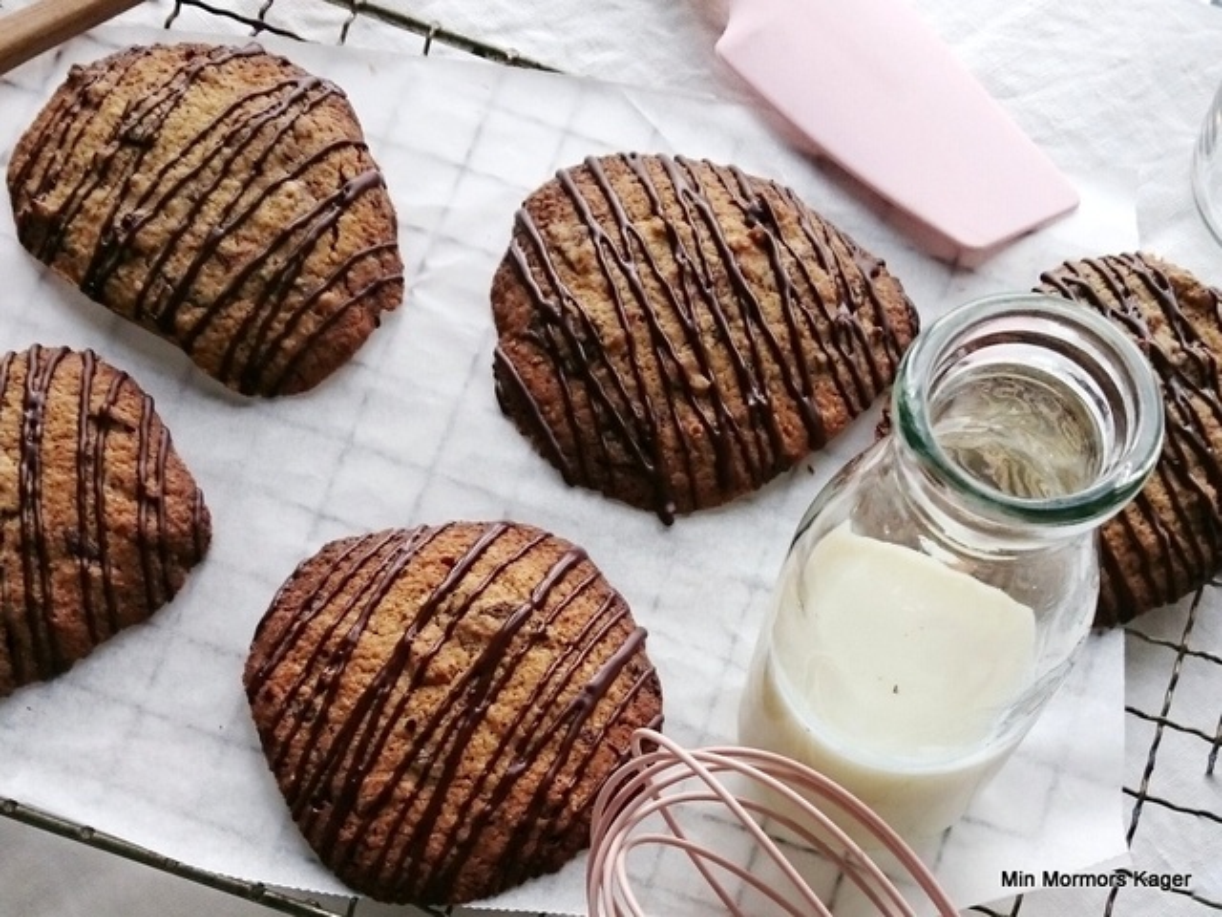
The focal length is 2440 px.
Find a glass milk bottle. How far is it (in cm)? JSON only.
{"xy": [953, 558], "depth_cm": 41.8}
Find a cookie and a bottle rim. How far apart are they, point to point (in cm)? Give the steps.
Cookie: pixel (686, 331), depth ≈ 51.0 cm
Bottle rim: pixel (1053, 327), depth ≈ 40.9 cm
Gap in the image plane ≈ 5.9 cm
Depth gap = 51.0 − 40.9 = 10.1 cm
Straight-line distance = √(gap in the image plane² + depth gap²) = √(5.9² + 10.1²) = 11.7 cm
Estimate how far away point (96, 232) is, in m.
0.512
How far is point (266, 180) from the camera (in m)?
0.515
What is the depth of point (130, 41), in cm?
53.7
